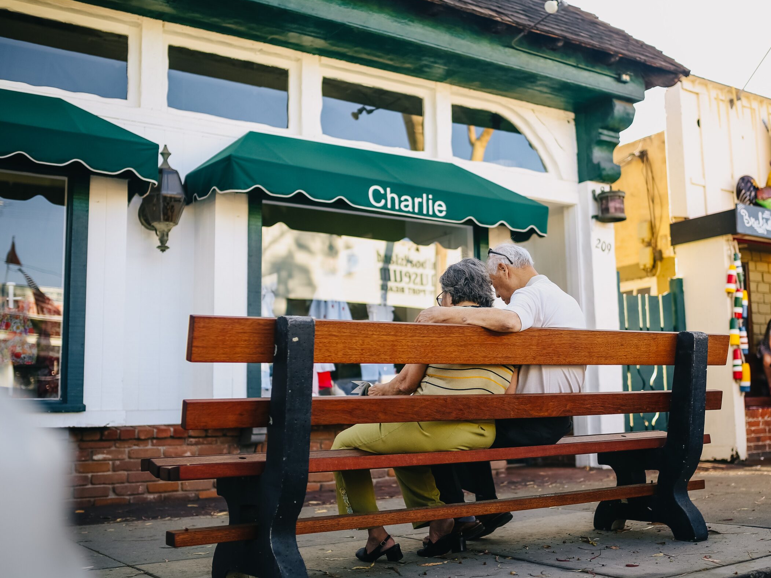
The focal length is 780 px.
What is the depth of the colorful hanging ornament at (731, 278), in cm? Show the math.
Edges: (733, 264), (730, 293)
True size ≈ 37.4 cm
Size in the image = √((733 - 730)² + (293 - 264)²) = 29 px
Distance from the camera = focal length · true size / size in the image = 780 · 37.4 / 29 = 1005.9 cm
